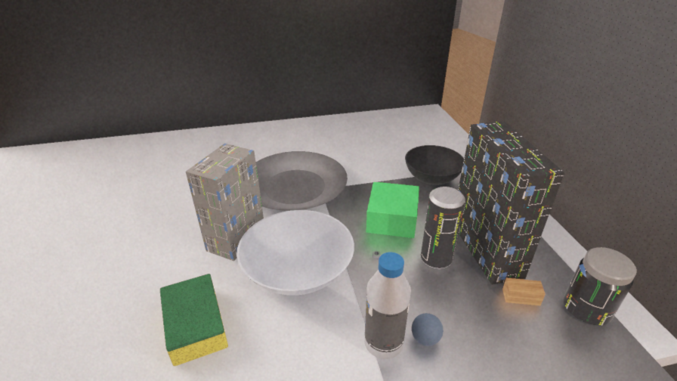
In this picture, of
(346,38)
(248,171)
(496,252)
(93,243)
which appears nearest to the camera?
(496,252)

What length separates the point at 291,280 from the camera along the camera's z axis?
672mm

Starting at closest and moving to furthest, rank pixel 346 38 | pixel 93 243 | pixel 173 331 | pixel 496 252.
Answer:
pixel 173 331, pixel 496 252, pixel 93 243, pixel 346 38

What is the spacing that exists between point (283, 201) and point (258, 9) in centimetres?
47.7

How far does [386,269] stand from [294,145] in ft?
2.018

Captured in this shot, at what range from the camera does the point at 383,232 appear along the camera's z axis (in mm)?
760

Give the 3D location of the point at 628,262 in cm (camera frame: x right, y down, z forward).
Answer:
(39.2, 9.8, 56.7)

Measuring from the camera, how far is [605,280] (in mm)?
553

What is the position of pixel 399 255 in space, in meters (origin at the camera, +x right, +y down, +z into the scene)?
(0.073, 0.078, 0.499)

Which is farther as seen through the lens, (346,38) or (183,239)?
(346,38)

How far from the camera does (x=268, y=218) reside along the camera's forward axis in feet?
2.372

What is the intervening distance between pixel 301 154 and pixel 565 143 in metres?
0.613

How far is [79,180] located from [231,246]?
464mm

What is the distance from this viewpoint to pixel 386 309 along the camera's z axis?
50.2 centimetres

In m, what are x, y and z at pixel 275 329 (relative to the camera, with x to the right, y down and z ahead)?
(-0.091, 0.199, 0.601)

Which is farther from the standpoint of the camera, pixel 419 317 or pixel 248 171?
pixel 248 171

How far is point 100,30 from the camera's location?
938 mm

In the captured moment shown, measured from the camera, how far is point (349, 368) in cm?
55.1

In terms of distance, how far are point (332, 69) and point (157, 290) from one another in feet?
2.322

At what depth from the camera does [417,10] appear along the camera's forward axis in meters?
1.068

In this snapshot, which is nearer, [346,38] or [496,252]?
[496,252]

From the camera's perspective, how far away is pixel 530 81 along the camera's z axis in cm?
106.1

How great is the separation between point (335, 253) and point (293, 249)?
0.079m
